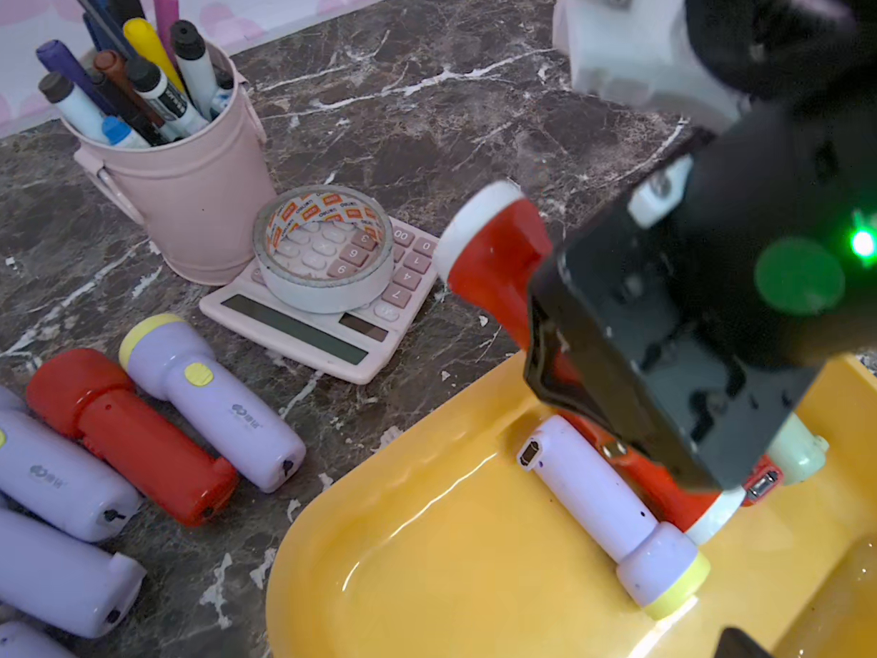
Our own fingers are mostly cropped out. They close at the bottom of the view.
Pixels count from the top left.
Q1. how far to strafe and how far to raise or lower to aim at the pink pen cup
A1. Jog 0.168m to the left and 0.054m up.

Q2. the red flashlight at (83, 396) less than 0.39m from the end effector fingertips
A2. Yes

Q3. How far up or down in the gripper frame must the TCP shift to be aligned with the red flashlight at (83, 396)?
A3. Move the gripper 0.044m down.

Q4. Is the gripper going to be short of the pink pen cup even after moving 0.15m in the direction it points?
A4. Yes

